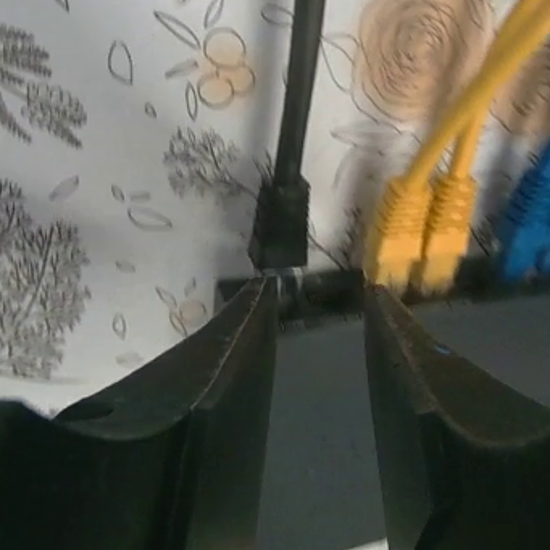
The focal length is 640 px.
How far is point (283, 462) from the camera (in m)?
0.177
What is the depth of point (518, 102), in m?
0.180
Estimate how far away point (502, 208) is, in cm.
19.7
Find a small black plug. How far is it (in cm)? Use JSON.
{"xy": [278, 247], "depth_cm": 15.8}
